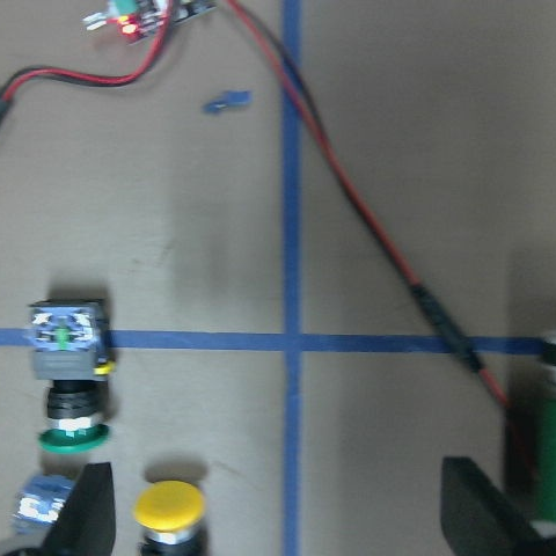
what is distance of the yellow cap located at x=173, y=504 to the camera 294 mm
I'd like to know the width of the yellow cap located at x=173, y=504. 38 mm
